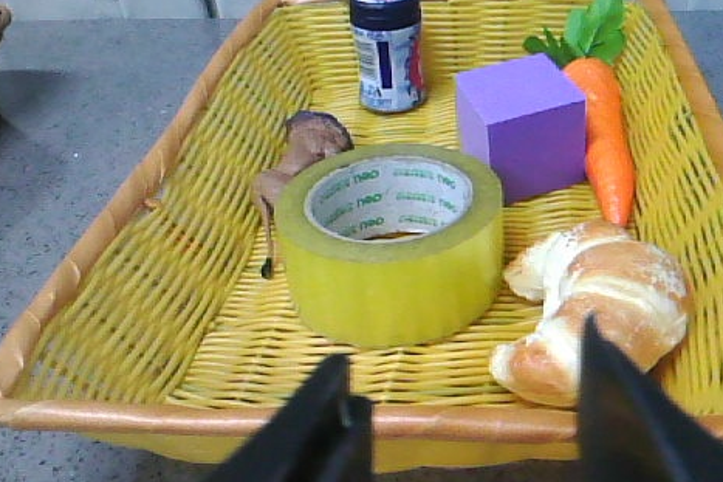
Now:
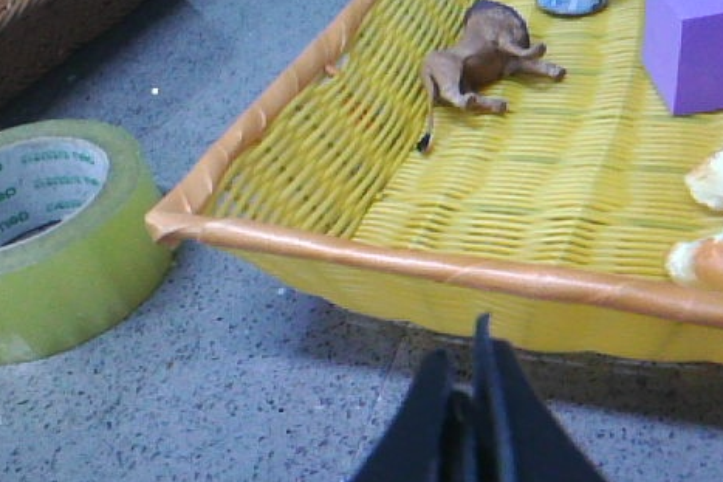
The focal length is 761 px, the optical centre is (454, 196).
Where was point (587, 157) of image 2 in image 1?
hidden
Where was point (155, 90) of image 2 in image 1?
out of view
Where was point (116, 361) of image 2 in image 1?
out of view
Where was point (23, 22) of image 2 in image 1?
out of view
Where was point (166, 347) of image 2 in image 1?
out of view
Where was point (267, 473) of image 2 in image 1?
out of view
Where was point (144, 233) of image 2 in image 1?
out of view
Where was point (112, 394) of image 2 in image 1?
out of view
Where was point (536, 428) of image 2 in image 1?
on the gripper
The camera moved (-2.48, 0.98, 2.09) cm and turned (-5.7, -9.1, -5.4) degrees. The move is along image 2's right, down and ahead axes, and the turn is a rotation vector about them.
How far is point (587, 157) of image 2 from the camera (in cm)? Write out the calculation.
Same point in image 1: hidden, so can't triangulate
Depth by eye: about 38.7 cm
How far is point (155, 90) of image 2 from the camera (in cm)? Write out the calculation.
Same point in image 1: out of view, so can't triangulate
Depth by eye: about 48.6 cm
